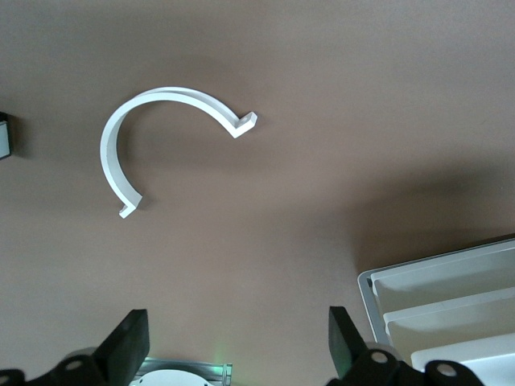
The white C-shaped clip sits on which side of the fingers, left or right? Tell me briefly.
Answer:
Left, I think.
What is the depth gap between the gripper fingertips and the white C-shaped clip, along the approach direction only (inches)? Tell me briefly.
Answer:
6.1 inches.
